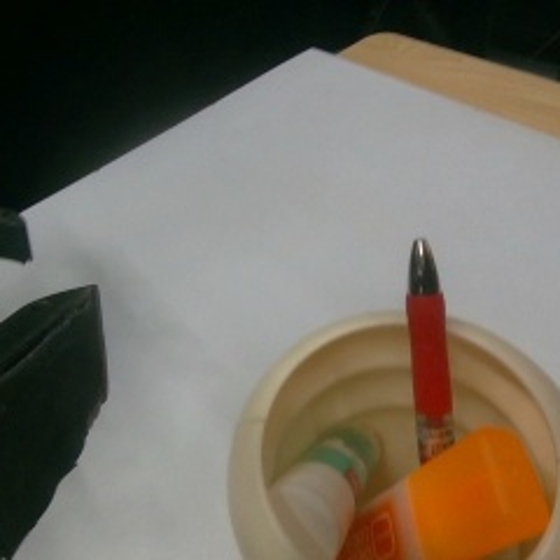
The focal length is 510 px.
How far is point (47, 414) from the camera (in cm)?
7.0
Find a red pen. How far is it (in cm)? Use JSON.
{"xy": [425, 351], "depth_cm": 15.0}
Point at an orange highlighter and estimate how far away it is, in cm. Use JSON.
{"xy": [458, 495], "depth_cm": 13.0}
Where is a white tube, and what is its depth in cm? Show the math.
Position in the image: (316, 495)
Edges: (287, 472), (354, 501)
Span in the image = sqrt((354 - 287)^2 + (501 - 472)^2) = 73 px
Real span: about 2.2 cm
Distance = focal length * real span / span in the image = 510 * 2.2 / 73 = 15.4 cm
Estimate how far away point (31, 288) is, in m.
0.352
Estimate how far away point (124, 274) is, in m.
0.344
